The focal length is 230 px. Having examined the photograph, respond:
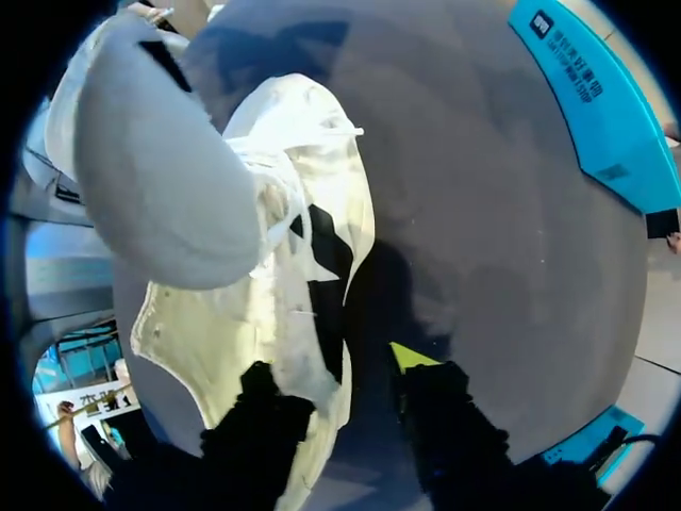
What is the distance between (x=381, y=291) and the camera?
166mm

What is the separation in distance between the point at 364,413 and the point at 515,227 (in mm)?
211

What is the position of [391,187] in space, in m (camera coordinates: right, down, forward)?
(0.028, -0.057, 0.165)

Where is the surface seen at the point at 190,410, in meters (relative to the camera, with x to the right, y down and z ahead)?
(-0.206, 0.186, 0.177)

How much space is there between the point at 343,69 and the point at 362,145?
10.3 cm

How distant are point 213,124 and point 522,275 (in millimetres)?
345

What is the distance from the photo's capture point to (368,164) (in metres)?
0.165

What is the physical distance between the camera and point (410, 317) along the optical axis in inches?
6.46

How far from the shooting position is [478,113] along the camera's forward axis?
15.9 cm

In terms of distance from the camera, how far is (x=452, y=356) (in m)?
0.162

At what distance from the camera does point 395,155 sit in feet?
0.538

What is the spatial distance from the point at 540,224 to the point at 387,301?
164 millimetres

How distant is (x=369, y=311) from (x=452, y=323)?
0.222 feet

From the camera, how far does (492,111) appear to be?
0.158m

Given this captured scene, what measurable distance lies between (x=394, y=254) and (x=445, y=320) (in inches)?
2.62

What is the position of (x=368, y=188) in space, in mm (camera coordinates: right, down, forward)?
(10, -55, 161)

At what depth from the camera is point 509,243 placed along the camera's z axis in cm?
15.9

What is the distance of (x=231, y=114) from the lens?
0.567ft
